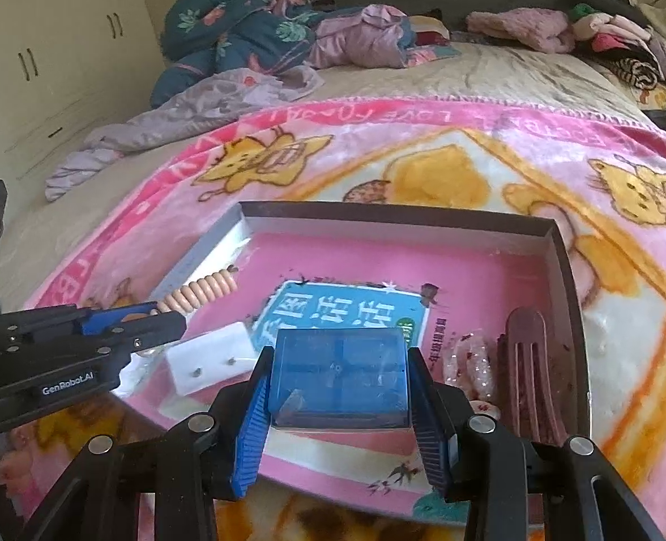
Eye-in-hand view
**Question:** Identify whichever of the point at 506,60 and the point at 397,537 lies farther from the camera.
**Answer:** The farther one is the point at 506,60.

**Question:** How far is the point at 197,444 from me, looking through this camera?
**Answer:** About 0.065 m.

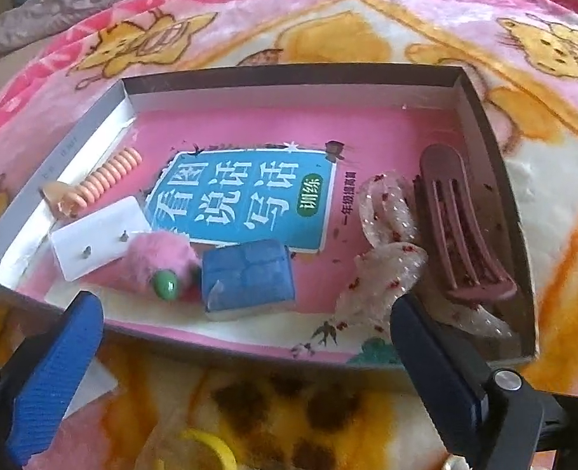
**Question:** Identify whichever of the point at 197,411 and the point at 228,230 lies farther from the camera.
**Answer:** The farther one is the point at 228,230.

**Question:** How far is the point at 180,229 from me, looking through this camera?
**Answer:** About 0.238 m.

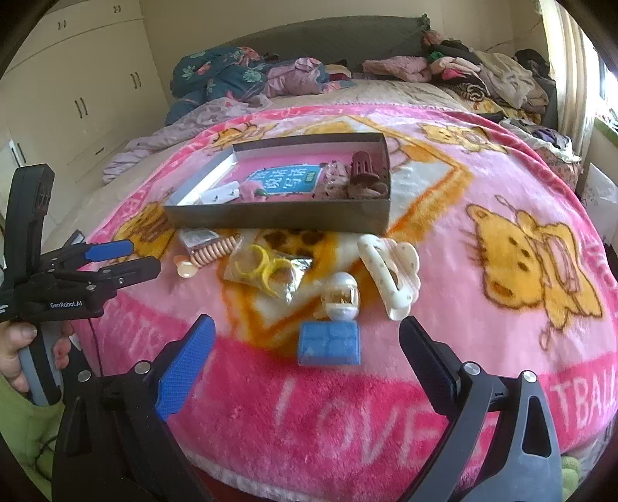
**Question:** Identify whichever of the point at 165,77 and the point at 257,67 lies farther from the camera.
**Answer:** The farther one is the point at 165,77.

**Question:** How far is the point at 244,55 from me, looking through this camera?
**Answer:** About 1.058 m.

